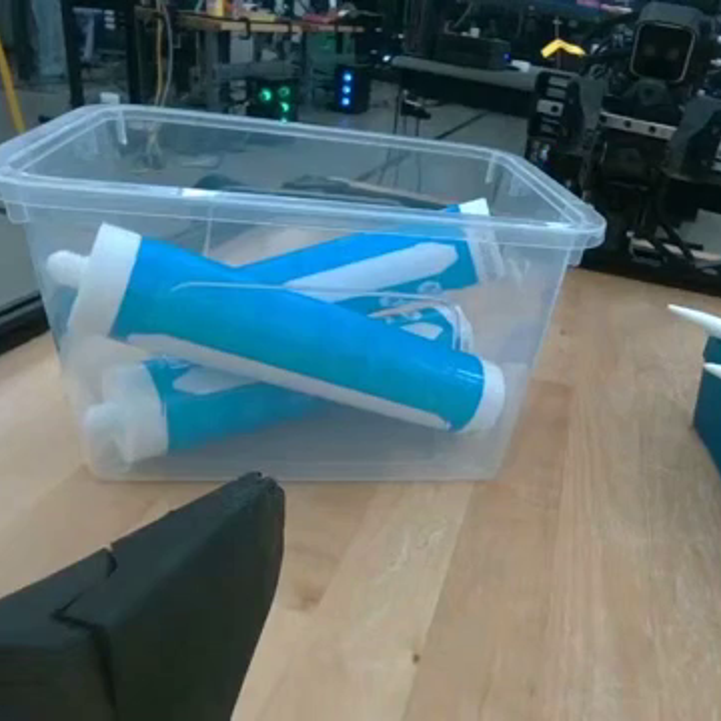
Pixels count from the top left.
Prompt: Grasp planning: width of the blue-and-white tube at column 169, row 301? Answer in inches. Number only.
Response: 1.7

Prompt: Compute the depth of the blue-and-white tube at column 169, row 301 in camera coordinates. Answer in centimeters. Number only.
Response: 26.0

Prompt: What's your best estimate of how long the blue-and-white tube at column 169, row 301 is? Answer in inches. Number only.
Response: 8.0

